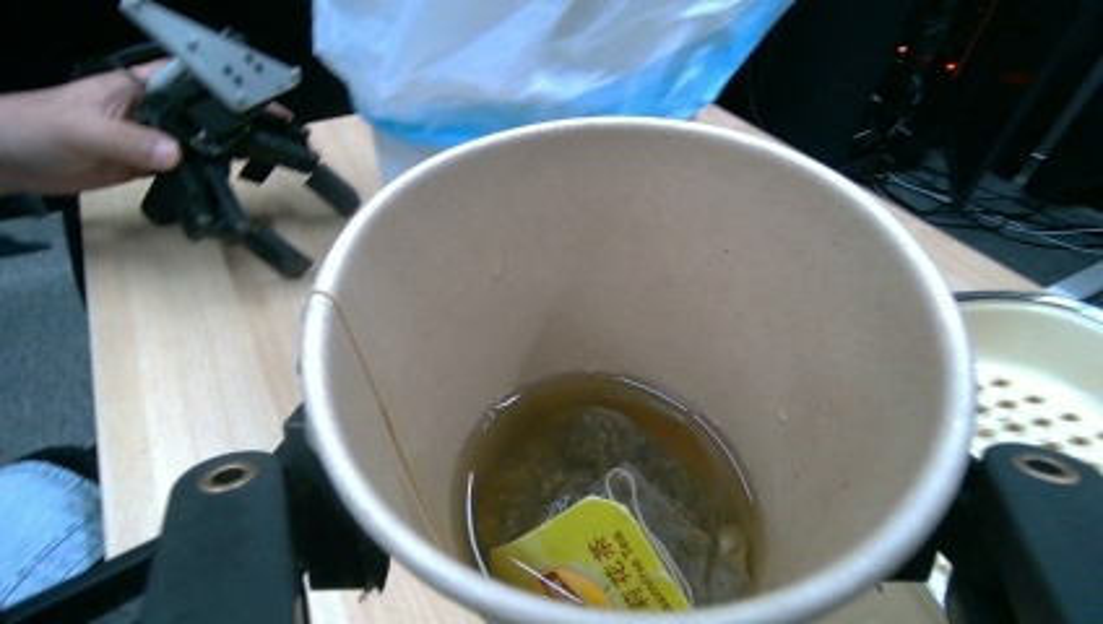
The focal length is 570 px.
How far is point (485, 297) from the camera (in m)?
0.12
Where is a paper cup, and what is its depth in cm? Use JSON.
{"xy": [625, 352], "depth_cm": 14.8}
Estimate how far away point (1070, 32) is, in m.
1.24
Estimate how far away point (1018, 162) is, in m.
1.88
